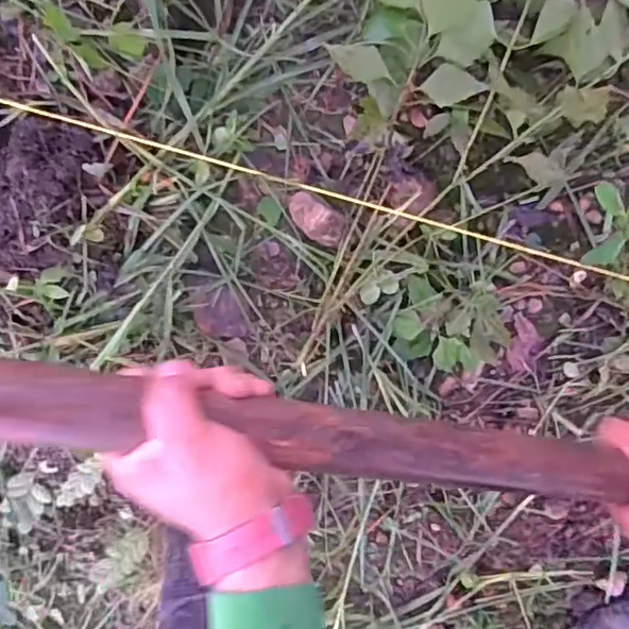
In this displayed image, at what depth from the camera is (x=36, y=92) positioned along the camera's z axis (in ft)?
2.440

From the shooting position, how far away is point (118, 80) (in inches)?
28.87

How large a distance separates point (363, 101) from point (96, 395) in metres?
0.497

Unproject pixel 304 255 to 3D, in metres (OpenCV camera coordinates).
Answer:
(-0.013, -0.077, 0.804)

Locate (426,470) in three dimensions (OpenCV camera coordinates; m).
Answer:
(0.073, 0.102, 0.404)

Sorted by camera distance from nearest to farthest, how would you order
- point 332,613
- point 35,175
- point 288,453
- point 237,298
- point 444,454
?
point 288,453, point 444,454, point 35,175, point 237,298, point 332,613

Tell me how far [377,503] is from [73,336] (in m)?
0.507

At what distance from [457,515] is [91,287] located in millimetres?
632

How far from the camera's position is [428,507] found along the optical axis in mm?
944

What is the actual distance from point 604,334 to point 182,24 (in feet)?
2.226

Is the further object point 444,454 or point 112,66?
point 112,66

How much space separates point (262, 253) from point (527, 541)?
60.9cm

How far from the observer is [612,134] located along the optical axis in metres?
0.734

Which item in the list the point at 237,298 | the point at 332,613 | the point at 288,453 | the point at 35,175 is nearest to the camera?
the point at 288,453

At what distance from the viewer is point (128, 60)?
0.728 meters

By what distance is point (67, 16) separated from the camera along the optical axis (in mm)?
691

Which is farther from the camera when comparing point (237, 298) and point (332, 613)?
point (332, 613)

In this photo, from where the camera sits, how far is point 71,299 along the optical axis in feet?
2.551

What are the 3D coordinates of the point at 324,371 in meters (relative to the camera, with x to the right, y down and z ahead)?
(0.015, 0.083, 0.900)

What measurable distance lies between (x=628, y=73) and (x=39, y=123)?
0.689 m

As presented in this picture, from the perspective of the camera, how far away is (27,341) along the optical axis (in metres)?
0.811

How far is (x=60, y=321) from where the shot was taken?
778 mm

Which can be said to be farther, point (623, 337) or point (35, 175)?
point (623, 337)
